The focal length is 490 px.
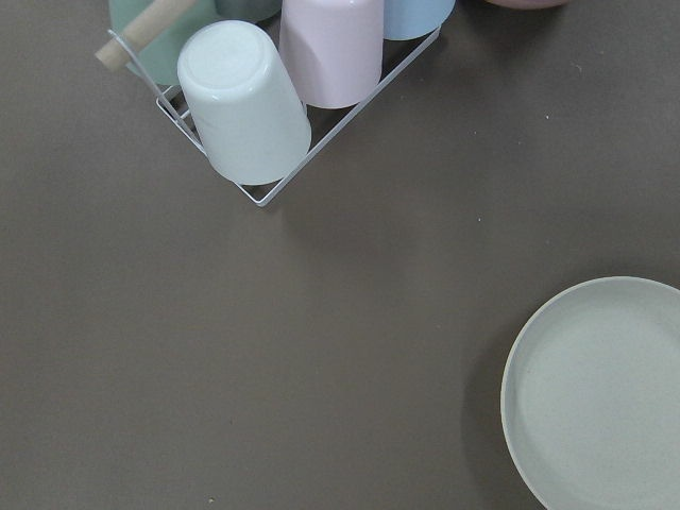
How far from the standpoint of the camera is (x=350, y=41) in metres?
0.30

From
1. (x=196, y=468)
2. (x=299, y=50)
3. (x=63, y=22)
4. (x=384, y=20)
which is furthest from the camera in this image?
(x=63, y=22)

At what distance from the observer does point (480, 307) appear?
407 mm

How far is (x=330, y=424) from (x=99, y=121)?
1.074 ft

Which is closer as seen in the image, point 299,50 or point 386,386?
point 299,50

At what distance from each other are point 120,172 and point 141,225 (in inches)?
2.02

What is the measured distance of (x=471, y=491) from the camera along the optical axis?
1.272ft

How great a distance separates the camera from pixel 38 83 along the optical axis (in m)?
0.44

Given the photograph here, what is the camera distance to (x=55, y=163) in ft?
1.41

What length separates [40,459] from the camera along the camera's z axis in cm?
39.5

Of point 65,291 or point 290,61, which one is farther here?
point 65,291

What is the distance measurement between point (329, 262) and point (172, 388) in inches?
6.43

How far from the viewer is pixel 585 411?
392 millimetres

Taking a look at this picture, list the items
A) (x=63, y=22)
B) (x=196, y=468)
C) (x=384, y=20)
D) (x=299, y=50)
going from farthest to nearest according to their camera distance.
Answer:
(x=63, y=22)
(x=196, y=468)
(x=384, y=20)
(x=299, y=50)

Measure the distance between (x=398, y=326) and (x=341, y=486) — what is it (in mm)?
133

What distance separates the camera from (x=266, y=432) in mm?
395

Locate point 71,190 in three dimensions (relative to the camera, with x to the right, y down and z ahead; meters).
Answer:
(-0.232, -0.058, 0.425)

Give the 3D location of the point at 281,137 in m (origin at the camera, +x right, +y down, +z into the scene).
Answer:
(-0.037, -0.075, 0.307)

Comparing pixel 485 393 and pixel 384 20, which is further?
pixel 485 393

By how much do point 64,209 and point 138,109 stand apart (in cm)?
10.7

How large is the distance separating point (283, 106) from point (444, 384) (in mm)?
249

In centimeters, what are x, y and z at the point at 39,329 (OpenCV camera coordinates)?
(-24.9, 6.0, 40.9)

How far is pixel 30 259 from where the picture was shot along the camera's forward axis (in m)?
0.42
